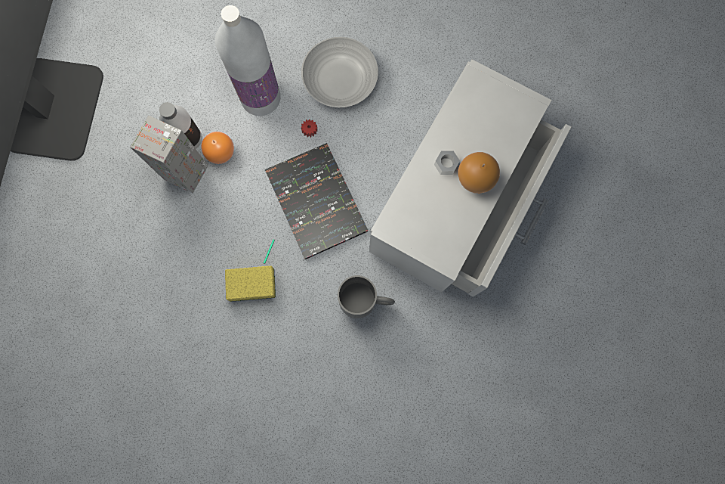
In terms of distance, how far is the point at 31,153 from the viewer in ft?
4.06

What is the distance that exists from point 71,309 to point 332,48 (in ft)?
2.53

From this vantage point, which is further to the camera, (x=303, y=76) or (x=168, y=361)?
(x=303, y=76)

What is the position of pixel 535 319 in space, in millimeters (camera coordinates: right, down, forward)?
(350, 156, 1183)

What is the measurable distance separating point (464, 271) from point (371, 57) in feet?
1.64

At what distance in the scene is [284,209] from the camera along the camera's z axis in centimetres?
121.2

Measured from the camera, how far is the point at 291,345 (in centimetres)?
116.9

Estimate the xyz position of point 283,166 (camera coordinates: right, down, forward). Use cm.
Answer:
(-16.6, -15.8, 123.2)

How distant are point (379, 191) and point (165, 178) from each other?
0.44 m

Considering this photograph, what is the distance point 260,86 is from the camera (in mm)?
1148

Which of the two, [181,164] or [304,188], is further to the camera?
[304,188]

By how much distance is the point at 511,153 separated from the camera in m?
1.08

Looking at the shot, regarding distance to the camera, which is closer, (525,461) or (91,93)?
(525,461)

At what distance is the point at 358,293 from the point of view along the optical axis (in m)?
1.19

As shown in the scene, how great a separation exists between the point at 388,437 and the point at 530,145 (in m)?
0.66

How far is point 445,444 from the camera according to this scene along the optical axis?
1.13 m

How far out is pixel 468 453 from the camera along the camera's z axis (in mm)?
1129
